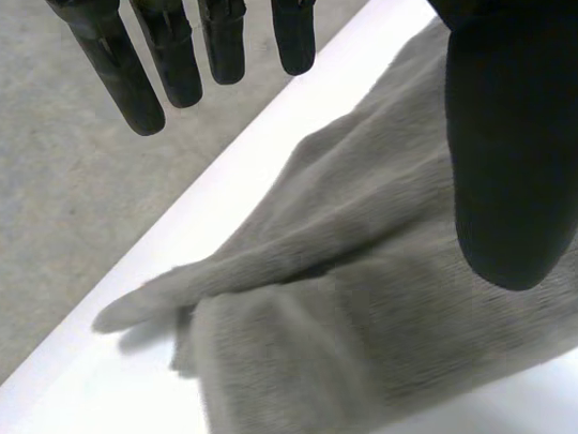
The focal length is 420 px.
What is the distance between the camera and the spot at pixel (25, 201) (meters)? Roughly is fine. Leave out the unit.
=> 0.59
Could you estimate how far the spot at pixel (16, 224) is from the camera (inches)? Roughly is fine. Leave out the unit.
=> 23
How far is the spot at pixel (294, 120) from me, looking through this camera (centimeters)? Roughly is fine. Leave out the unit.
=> 62
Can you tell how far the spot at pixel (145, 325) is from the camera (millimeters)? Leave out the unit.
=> 452
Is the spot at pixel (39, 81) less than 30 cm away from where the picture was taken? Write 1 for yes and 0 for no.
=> 0
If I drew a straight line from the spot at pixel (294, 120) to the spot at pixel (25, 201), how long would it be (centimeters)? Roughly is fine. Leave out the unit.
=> 40
